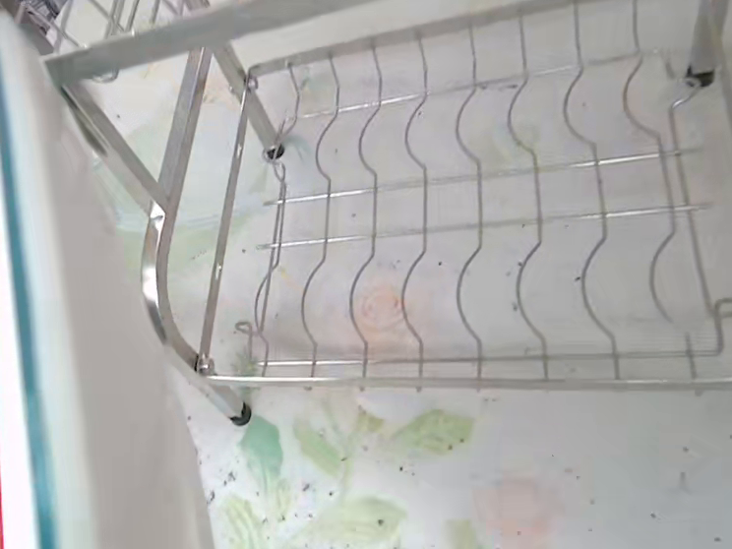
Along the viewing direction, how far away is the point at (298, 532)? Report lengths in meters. Roughly 0.426 meters
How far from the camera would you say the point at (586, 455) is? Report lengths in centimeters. Roughly 41.9 centimeters
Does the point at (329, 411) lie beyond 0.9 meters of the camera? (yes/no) No
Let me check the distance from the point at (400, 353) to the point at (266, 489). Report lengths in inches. Roughly 4.9 inches
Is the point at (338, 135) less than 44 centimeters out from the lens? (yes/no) No
